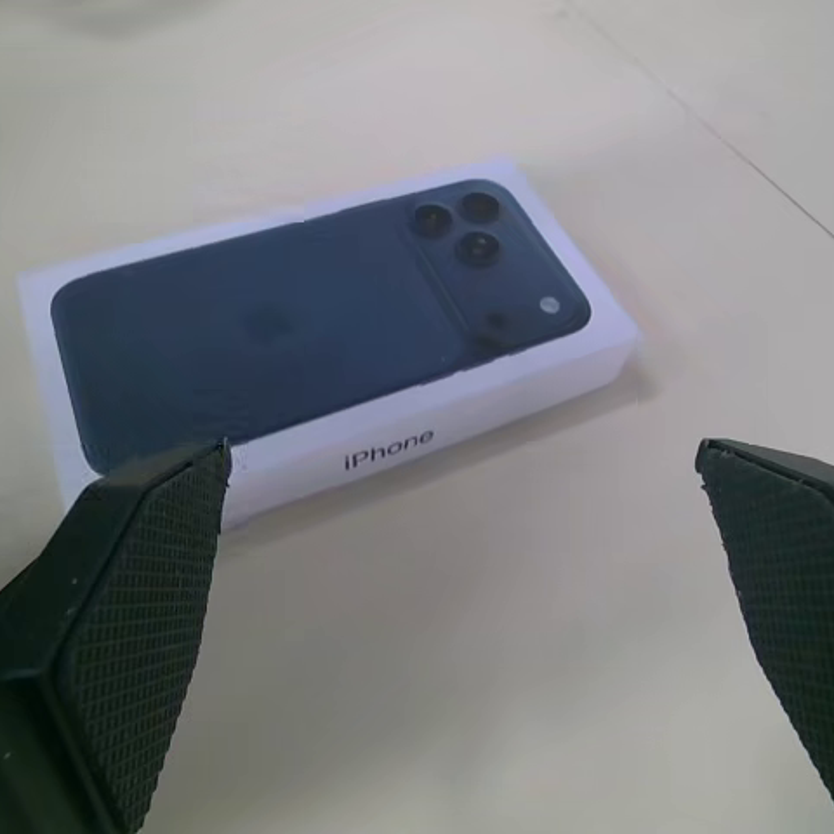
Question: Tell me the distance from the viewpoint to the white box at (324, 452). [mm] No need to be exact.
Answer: 188 mm.

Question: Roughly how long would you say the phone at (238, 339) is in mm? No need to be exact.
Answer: 157 mm.

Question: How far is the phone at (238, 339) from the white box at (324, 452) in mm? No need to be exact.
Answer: 45 mm.

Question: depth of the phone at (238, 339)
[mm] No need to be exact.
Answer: 203 mm.

